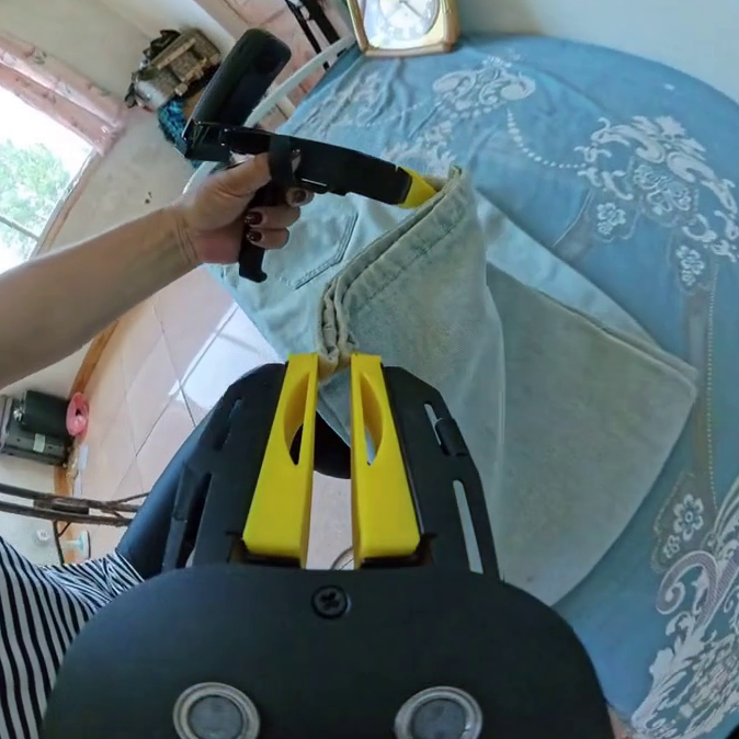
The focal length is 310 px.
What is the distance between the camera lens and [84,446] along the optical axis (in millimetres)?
3071

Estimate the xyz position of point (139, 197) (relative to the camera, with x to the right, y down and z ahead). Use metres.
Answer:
(-3.033, -2.338, 3.016)

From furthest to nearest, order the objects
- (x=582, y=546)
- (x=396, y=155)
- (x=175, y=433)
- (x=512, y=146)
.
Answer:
(x=175, y=433) → (x=396, y=155) → (x=512, y=146) → (x=582, y=546)

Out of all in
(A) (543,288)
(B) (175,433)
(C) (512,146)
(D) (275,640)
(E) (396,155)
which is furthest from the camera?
(B) (175,433)

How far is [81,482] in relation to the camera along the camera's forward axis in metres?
2.84

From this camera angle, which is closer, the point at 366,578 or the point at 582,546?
the point at 366,578

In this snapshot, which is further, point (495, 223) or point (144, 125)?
point (144, 125)

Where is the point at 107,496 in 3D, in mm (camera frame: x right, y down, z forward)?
(-2705, 1362, 2323)

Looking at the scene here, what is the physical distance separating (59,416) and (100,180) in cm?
369.7

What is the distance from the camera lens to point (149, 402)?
243.0 centimetres

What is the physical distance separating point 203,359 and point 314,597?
2.52m

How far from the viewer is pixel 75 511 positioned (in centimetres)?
102.2

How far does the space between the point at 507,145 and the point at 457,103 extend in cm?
29.1

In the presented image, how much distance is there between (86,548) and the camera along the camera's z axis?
2289 mm

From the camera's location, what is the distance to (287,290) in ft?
2.21

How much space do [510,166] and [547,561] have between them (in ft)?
2.42

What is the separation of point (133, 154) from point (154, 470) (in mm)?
3853

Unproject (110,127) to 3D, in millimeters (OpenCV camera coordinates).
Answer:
(-3059, -2990, 2151)

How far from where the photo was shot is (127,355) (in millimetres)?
3066

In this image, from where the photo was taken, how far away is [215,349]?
2.16 m

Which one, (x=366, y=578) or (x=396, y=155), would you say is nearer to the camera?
(x=366, y=578)

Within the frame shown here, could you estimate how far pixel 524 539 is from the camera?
0.35 metres

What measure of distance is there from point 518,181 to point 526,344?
15.27 inches
